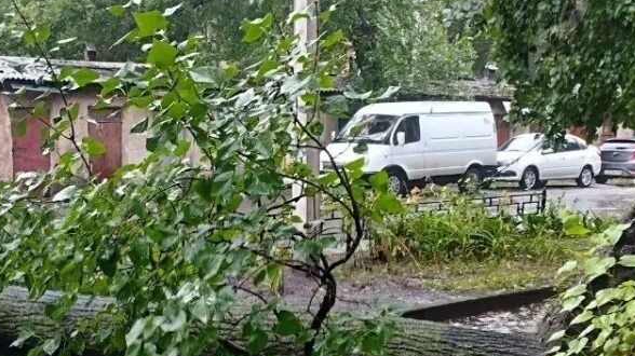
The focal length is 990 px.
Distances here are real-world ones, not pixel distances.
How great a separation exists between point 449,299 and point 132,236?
7266mm

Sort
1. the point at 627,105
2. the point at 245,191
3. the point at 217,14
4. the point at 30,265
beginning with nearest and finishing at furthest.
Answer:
the point at 245,191 < the point at 30,265 < the point at 627,105 < the point at 217,14

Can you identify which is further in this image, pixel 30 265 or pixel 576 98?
pixel 576 98

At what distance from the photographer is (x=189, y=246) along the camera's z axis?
212cm

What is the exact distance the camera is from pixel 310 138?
239 centimetres

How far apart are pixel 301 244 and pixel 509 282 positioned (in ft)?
27.8

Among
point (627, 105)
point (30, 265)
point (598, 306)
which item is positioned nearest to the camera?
point (30, 265)

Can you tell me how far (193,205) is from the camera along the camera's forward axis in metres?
2.22

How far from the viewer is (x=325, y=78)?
2162mm

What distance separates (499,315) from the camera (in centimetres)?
908

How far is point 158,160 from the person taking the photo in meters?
2.32

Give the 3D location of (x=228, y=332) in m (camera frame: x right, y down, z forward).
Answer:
(-0.28, 0.48, 3.04)

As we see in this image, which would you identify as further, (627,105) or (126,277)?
(627,105)

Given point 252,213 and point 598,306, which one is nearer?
point 252,213

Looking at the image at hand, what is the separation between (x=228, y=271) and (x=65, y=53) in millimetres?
1360

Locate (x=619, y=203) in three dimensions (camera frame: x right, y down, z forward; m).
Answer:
(6.18, 0.54, 20.94)

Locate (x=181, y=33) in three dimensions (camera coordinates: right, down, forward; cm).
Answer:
(-223, -236, 1634)

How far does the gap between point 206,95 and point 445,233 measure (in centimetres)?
967

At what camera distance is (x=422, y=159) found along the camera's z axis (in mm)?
24028

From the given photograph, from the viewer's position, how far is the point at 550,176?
2842 centimetres

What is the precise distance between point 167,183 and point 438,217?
1005 cm

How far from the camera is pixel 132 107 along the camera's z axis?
230cm

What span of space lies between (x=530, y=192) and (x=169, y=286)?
13936mm
